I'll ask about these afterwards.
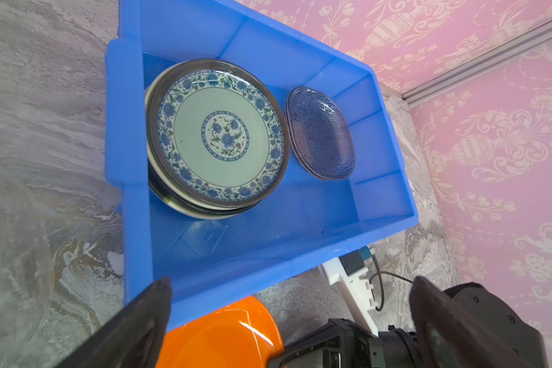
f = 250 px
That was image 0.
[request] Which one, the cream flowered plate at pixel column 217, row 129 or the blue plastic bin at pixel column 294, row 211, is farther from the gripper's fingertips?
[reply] The blue plastic bin
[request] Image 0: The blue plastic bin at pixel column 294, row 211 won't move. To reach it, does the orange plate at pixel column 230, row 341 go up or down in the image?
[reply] Up
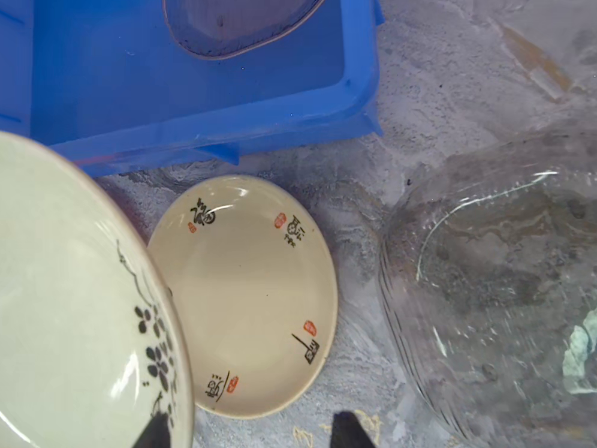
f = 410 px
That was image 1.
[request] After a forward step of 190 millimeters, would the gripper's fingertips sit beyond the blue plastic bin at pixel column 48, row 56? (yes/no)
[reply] No
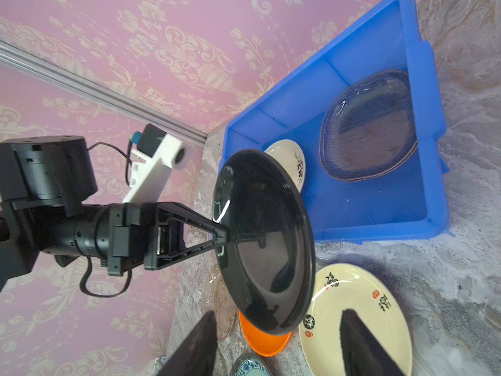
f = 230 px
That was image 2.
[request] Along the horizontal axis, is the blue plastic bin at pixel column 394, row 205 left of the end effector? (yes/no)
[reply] No
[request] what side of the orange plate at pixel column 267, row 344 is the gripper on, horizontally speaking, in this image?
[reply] Right
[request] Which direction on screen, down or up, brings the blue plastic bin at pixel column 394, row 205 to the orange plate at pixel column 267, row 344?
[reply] Down
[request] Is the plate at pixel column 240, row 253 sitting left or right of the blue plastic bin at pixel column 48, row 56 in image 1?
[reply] Right
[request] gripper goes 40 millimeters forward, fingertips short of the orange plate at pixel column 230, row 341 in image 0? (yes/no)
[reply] Yes
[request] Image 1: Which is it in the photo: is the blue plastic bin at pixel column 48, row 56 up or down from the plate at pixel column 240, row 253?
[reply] Up
